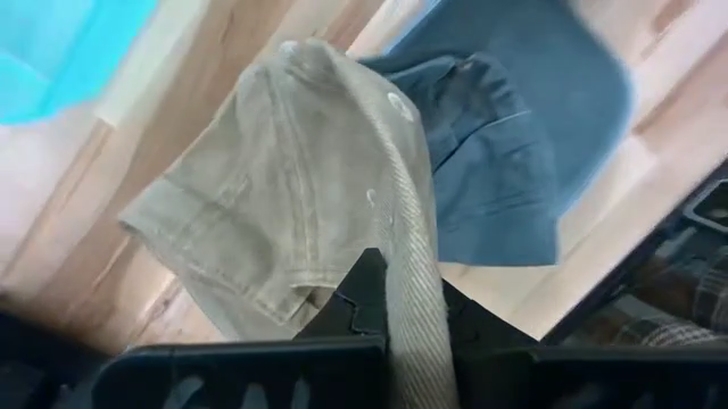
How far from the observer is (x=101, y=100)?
0.799 ft

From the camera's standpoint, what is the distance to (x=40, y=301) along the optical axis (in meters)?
0.279

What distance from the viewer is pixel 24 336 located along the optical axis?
27.2 centimetres

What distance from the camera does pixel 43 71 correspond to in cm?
23.4

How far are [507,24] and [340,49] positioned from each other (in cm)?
11.8

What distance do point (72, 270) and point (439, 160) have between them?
0.949ft

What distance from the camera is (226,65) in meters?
0.247

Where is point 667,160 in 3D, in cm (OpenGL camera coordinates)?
(26.7, 4.2, -32.3)

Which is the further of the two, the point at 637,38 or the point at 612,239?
the point at 612,239

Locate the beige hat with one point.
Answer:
(307, 194)

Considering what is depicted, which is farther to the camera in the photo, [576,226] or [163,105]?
[576,226]

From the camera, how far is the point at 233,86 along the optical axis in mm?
252

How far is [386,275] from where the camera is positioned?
0.086 meters

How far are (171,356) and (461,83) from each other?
0.258 m

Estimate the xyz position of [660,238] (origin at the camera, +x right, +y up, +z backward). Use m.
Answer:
(0.277, -0.029, -0.344)

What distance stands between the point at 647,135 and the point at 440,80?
7.91 inches

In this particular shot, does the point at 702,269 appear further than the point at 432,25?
Yes

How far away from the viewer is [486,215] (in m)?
0.277
